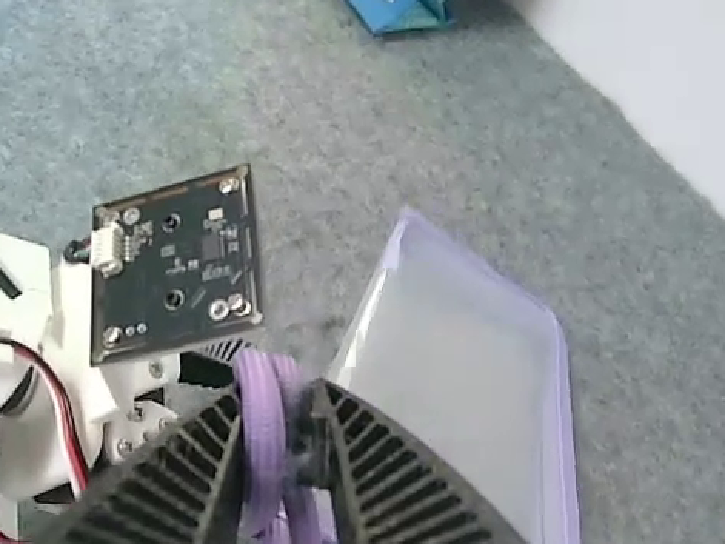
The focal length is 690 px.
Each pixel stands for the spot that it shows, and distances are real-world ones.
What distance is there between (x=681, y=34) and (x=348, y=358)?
0.343 meters

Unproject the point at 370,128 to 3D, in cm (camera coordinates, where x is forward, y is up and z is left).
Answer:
(49.8, 10.3, -0.5)

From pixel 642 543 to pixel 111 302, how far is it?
1.067ft

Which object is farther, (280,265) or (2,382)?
(280,265)

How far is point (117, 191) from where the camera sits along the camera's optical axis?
16.58 inches

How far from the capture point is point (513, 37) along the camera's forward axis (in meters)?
0.596

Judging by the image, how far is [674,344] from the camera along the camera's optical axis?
17.57 inches

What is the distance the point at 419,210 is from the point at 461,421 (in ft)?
0.486

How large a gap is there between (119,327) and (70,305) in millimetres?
58

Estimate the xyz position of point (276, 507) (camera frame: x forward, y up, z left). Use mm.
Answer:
(119, -40, 15)

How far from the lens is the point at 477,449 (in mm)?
377

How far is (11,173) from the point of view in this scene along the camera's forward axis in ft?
1.354

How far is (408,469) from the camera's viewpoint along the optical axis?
3.93 inches

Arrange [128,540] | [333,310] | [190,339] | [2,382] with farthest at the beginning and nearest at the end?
[333,310]
[2,382]
[190,339]
[128,540]

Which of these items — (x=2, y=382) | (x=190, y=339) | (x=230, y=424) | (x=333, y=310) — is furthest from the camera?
(x=333, y=310)

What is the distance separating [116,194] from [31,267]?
9.09 inches

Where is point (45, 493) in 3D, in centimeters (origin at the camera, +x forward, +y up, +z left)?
(18.8, -6.0, 8.6)

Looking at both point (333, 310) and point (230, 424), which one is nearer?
point (230, 424)

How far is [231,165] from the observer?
452 millimetres

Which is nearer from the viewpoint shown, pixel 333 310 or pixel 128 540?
pixel 128 540

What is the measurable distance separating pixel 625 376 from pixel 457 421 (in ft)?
0.380

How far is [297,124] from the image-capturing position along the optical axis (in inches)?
19.14

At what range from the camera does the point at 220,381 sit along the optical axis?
0.816 ft
